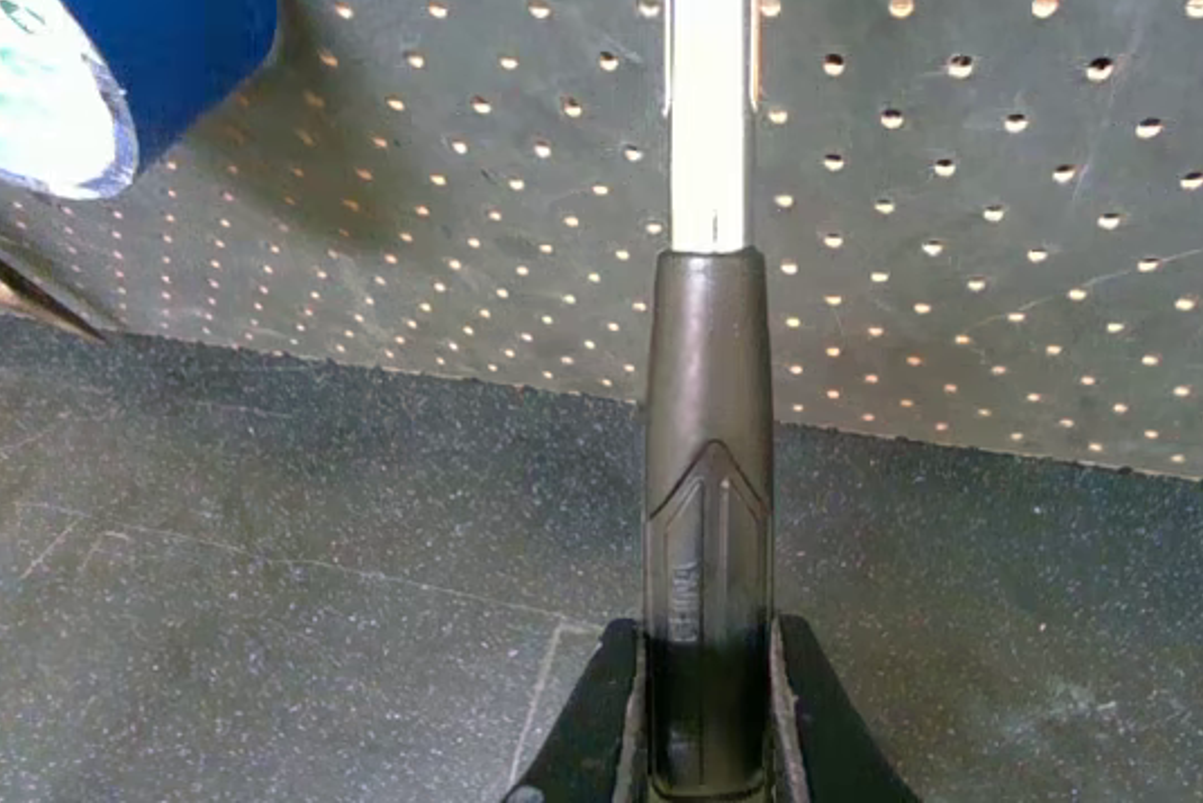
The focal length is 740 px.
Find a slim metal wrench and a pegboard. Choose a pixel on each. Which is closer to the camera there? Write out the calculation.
Slim metal wrench: pixel (711, 394), depth ≈ 8.4 cm
Pegboard: pixel (1091, 192), depth ≈ 16.4 cm
Comparison: 8.4 < 16.4
Closer: slim metal wrench
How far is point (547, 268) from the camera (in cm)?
24.2
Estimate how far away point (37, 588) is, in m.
0.317
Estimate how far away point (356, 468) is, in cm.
31.5
